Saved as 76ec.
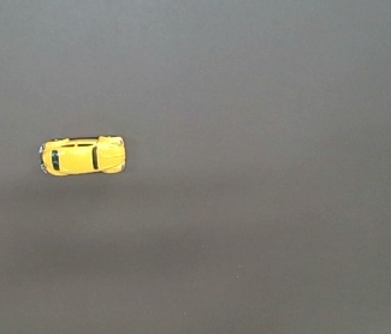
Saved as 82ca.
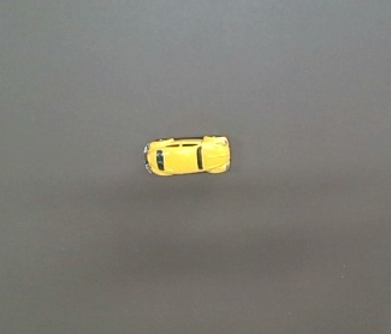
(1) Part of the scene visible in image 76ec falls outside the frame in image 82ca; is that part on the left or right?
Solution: right
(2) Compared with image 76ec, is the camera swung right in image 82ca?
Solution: no
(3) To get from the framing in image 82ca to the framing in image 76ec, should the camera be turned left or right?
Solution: right
